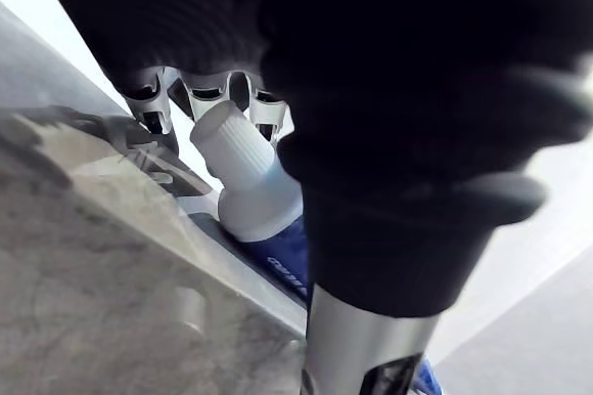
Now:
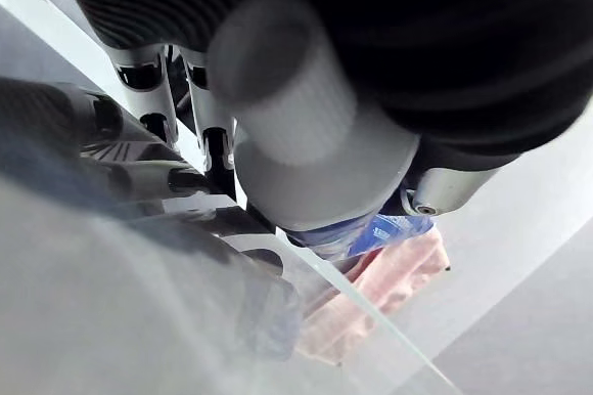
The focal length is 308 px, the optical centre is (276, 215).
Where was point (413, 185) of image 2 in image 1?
on the gripper
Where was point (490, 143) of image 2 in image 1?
on the gripper
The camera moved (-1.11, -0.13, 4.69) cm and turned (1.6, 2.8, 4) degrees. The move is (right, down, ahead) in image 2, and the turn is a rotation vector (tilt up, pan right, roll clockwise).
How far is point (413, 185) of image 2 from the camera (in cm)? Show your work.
Same point in image 1: it moves with the camera, so can't triangulate
Depth by eye ≈ 9.9 cm
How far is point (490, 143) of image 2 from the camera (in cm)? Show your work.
Same point in image 1: it moves with the camera, so can't triangulate
Depth by eye ≈ 5.1 cm
